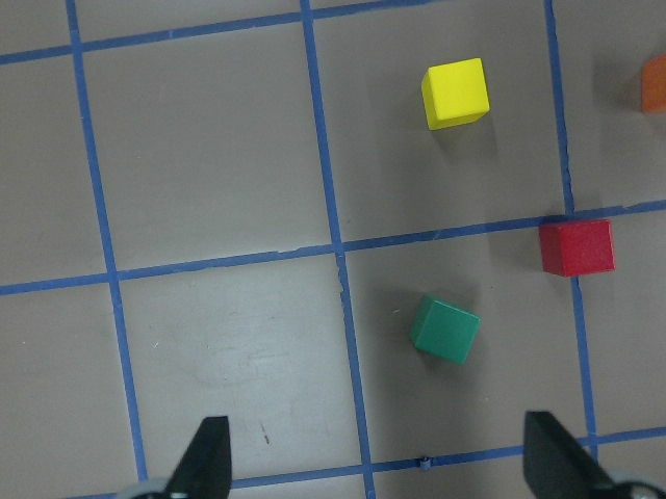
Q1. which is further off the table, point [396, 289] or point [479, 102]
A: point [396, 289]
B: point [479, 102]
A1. B

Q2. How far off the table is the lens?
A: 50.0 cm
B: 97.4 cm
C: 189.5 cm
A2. A

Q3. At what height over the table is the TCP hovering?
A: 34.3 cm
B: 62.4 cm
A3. A

